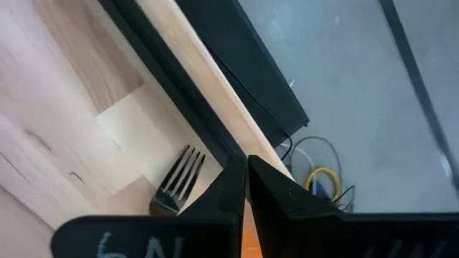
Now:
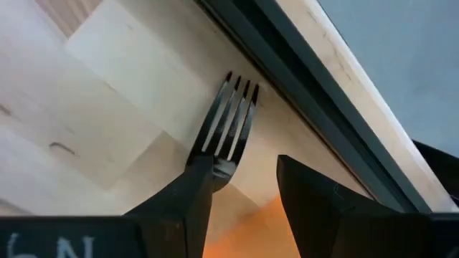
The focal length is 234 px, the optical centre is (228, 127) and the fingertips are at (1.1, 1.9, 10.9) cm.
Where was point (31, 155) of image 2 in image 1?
[55, 178]
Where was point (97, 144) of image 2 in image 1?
[99, 177]
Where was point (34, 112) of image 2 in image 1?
[66, 152]
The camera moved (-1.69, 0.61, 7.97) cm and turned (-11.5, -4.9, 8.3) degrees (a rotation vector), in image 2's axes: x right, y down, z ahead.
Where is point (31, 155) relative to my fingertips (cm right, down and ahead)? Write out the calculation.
Match in image 1: (55, 178)
Lens distortion: small
With the camera's turn undone = (55, 178) rotated by (11.5, 4.9, -8.3) degrees = (94, 150)
Shift in x = 94 - 31 = 63 px
Pixels from centre = 94 - 228 = -134 px
Depth = (focal length * move right - pixels from centre * move ahead) / shift = (234 * (-1.69) - (-134) * 7.97) / 63 = (-395.46 - (-1067.98)) / 63 = 672.52 / 63 = 10.7 cm
Right of the camera: about -9.2 cm
Down from the camera: about 1.3 cm
From the fingertips = (right, down, depth) - fingertips = (-9.2, 1.3, 10.7) - (1.1, 1.9, 10.9) = (-10.3, -0.6, -0.2) cm
Is that point where the fingertips would close? no
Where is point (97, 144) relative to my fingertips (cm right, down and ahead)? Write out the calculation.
Match in image 1: (99, 177)
Lens distortion: small
With the camera's turn undone = (99, 177) rotated by (11.5, 4.9, -8.3) degrees = (132, 144)
Shift in x = 132 - 97 = 35 px
Pixels from centre = 132 - 228 = -96 px
Depth = (focal length * move right - pixels from centre * move ahead) / shift = (234 * (-1.69) - (-96) * 7.97) / 35 = (-395.46 - (-765.12)) / 35 = 369.66 / 35 = 10.6 cm
Right of the camera = (x - centre x) * depth / focal length = (97 - 228) * 10.6 / 234 = -5.9 cm
Down from the camera = (y - centre y) * depth / focal length = (144 - 127) * 10.6 / 234 = 0.8 cm
From the fingertips = (right, down, depth) - fingertips = (-5.9, 0.8, 10.6) - (1.1, 1.9, 10.9) = (-7.0, -1.1, -0.3) cm
Is that point where the fingertips would close? no
